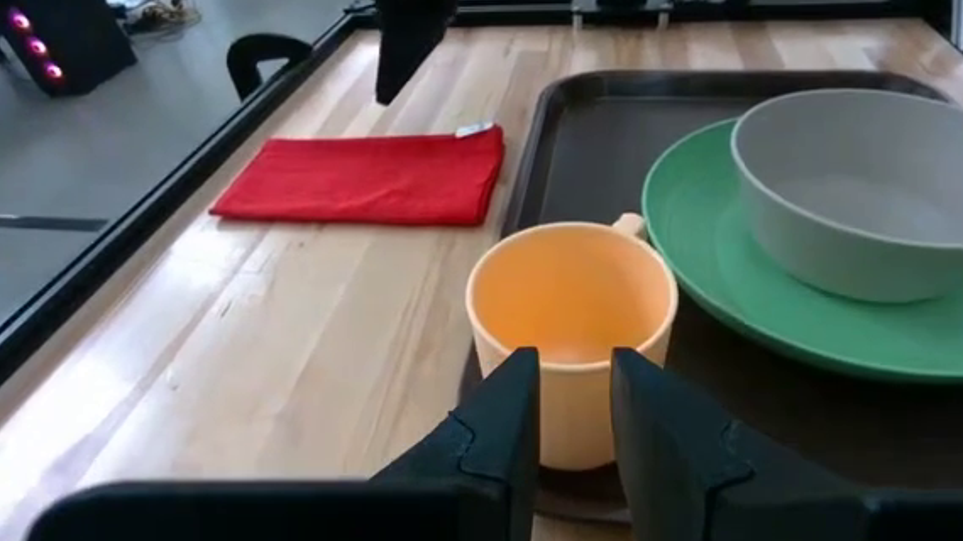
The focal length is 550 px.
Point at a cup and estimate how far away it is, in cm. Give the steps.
Pixel: (571, 295)
Opposite edges: (554, 224), (608, 461)
Size in the image = sqrt((608 - 554)**2 + (461 - 224)**2) = 243 px
Physical size ~ 11.0 cm
Depth = focal length * physical size / size in the image = 550 * 11.0 / 243 = 24.9 cm
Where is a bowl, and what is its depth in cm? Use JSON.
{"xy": [897, 191], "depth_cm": 37.4}
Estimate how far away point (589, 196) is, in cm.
42.4
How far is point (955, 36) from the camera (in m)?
0.595
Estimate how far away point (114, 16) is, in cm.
317.7
